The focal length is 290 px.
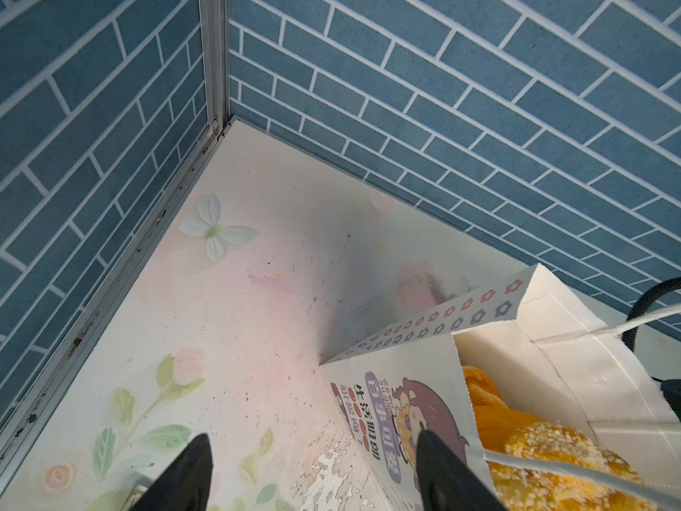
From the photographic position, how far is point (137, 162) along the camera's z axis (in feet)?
1.321

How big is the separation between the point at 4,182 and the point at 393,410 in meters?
0.388

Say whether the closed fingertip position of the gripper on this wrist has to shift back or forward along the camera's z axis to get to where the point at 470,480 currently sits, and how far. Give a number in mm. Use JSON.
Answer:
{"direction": "back", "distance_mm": 19}

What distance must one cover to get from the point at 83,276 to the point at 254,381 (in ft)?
0.893

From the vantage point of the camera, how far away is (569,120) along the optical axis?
1.531ft

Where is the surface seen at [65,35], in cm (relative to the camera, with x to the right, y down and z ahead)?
(-24.5, -18.3, 24.7)

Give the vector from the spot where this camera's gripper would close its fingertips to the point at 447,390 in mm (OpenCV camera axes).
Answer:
(76, 23, 93)

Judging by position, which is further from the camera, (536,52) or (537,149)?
(537,149)

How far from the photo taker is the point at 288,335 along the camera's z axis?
16.65 inches

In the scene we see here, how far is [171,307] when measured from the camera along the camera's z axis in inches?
15.02

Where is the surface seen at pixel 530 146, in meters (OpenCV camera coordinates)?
(0.303, -0.163, 0.510)

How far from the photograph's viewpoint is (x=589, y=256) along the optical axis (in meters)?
0.661

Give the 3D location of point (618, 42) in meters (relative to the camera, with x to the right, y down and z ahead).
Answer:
(0.323, -0.232, 0.391)

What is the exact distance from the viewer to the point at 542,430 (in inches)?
7.93

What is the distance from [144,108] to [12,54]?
181 mm

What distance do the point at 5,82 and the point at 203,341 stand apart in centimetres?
30.1

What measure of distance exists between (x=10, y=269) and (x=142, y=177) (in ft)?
0.700

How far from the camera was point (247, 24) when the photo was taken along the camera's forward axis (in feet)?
1.525

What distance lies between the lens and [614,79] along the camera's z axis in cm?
41.9

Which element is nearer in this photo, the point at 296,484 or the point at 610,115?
the point at 296,484

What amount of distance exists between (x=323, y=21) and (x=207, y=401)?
52.3 cm

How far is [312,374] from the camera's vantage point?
0.412m

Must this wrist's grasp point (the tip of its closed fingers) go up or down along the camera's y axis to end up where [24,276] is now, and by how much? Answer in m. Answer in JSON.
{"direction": "up", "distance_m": 0.038}

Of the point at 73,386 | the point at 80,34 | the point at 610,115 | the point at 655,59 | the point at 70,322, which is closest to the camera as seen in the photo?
the point at 80,34

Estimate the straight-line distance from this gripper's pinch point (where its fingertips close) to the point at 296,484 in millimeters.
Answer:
345

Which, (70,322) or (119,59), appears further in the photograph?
(70,322)

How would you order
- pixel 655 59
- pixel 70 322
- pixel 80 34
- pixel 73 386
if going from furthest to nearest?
pixel 655 59, pixel 70 322, pixel 73 386, pixel 80 34
